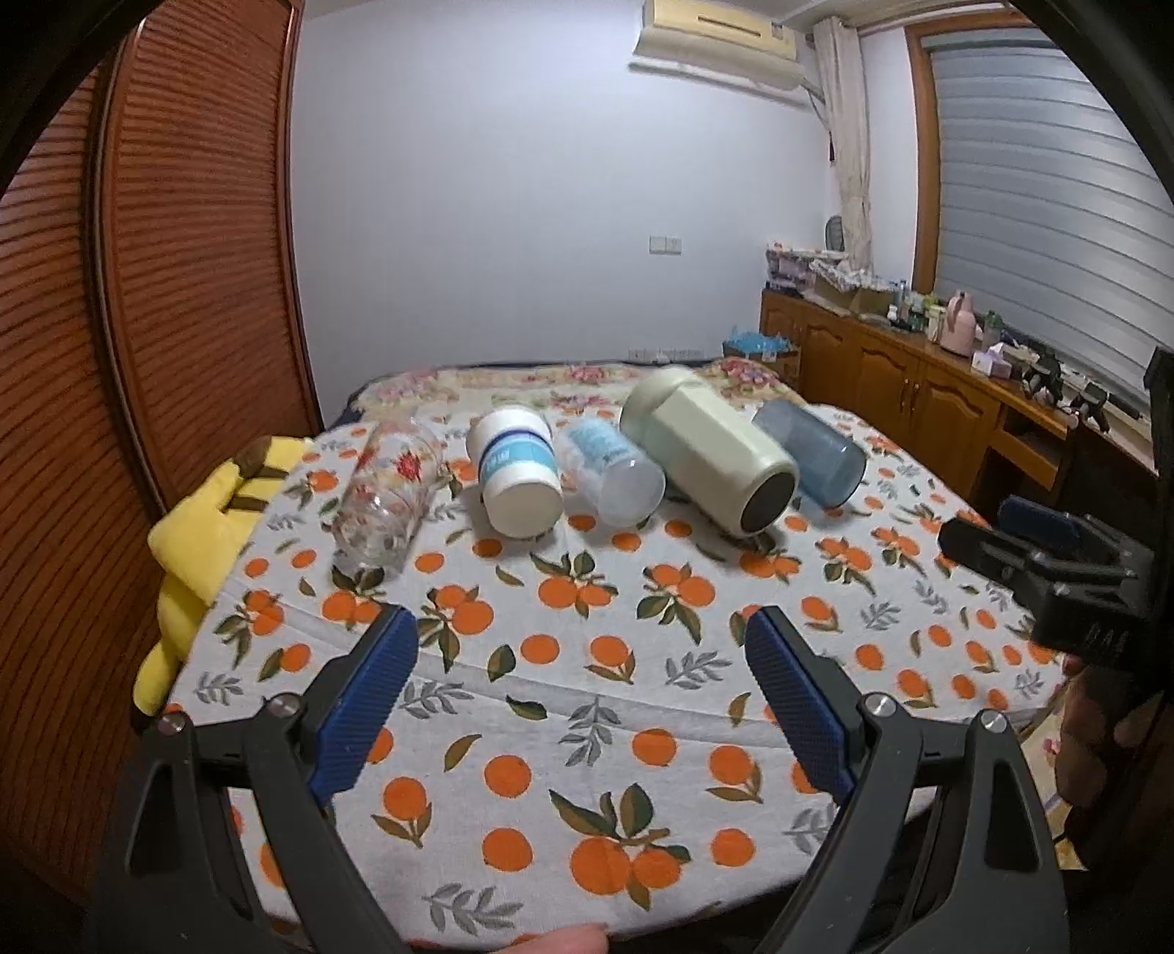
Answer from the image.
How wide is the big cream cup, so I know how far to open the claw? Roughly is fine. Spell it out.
eight centimetres
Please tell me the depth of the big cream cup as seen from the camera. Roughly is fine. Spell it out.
thirty centimetres
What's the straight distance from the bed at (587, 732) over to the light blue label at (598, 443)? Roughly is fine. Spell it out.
twenty centimetres
